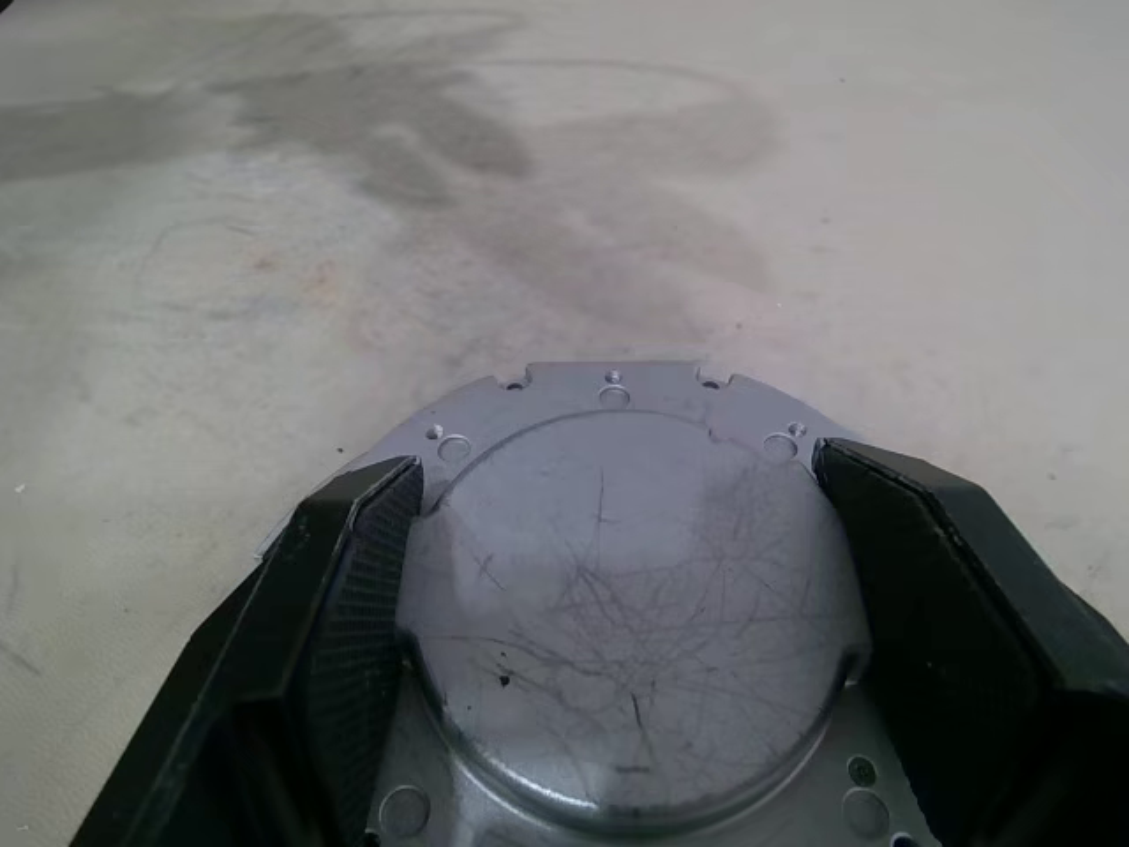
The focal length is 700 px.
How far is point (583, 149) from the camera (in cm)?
23.1
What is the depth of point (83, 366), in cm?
16.3
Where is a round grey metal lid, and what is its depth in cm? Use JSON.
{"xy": [632, 618], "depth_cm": 8.7}
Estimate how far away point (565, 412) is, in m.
0.113
